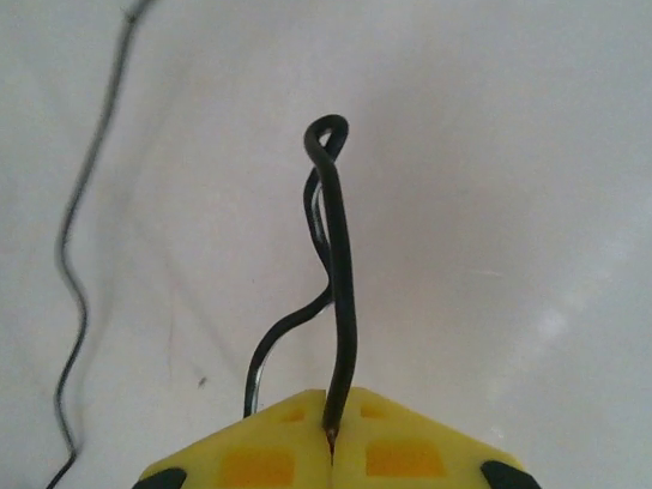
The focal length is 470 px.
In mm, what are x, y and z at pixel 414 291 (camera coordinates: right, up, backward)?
(21, -11, -112)

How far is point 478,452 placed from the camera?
6.7 cm

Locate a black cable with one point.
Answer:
(344, 301)

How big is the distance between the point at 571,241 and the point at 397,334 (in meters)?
0.045

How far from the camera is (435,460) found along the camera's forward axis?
0.225 ft

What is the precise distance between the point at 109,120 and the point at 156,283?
0.139 feet

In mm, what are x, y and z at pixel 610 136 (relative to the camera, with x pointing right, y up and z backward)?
(58, 22, -94)

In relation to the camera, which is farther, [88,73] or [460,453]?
[88,73]

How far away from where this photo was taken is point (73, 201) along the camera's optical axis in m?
0.121

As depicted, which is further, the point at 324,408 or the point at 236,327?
the point at 236,327

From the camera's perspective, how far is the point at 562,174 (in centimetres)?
9.8

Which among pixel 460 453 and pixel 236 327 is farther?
pixel 236 327

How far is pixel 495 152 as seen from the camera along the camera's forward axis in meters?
0.099

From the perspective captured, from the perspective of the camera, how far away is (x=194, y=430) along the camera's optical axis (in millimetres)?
137

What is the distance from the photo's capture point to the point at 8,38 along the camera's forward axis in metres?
0.111

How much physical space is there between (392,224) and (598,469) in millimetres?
82

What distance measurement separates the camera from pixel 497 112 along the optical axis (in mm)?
97

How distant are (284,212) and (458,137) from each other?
0.043 meters
